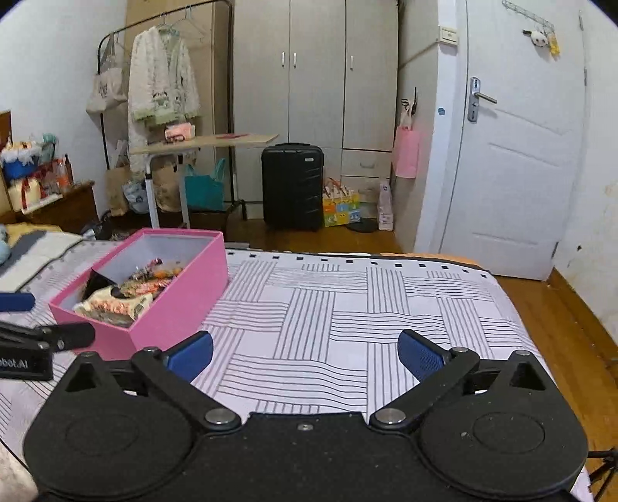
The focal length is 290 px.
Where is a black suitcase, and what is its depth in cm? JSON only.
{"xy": [292, 168], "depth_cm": 159.3}
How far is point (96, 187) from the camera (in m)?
1.568
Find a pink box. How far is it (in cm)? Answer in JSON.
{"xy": [177, 314], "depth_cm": 38.4}
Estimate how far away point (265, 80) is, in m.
1.489
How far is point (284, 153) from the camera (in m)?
1.542
